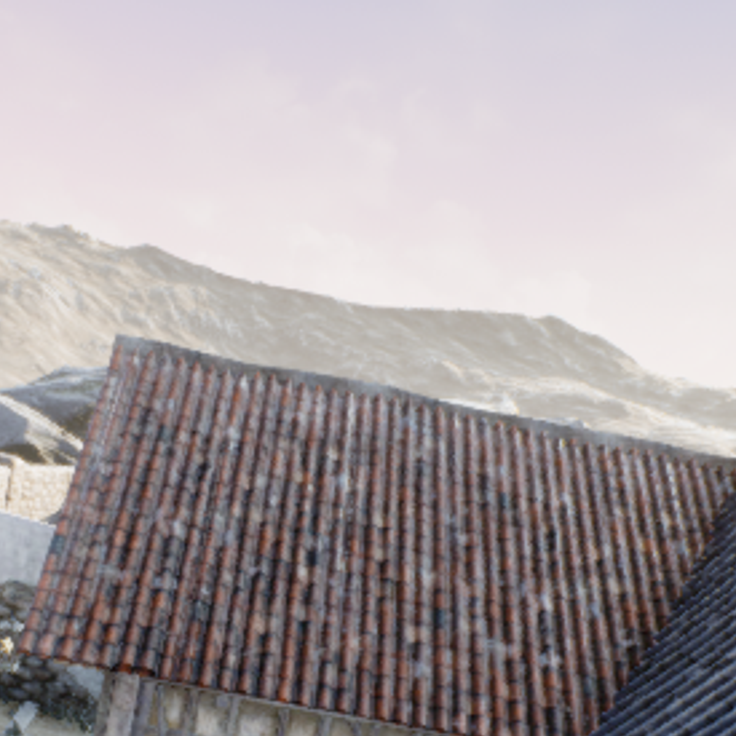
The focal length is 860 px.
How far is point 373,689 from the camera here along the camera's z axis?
306 inches

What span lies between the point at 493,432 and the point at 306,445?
2391 mm

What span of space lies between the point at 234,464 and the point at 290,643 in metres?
2.33

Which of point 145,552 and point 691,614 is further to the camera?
point 691,614

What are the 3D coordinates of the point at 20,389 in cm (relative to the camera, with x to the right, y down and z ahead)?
(-1171, 70, 2783)

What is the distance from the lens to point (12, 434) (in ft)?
76.1

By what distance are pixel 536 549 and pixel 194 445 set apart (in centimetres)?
393

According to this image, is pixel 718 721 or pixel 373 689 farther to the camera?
pixel 373 689

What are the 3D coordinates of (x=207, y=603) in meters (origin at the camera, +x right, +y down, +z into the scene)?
(-1.57, 2.30, 7.99)

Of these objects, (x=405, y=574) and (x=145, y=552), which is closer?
(x=145, y=552)

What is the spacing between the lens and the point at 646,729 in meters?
7.66

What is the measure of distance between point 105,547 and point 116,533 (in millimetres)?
175

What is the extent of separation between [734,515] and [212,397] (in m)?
6.12

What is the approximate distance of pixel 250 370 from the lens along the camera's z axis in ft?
34.4

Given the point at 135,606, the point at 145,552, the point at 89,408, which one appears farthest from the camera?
the point at 89,408

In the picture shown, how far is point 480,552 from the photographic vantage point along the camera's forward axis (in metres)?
9.38

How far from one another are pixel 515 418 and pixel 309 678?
15.0ft

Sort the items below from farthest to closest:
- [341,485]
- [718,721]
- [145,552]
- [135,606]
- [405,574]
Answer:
[341,485]
[405,574]
[145,552]
[135,606]
[718,721]

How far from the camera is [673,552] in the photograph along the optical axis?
10103mm

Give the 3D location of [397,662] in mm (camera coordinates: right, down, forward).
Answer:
(287, 2855, 8047)

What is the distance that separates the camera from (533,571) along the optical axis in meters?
9.38

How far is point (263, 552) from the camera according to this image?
855 cm

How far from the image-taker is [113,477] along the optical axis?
8.75 meters
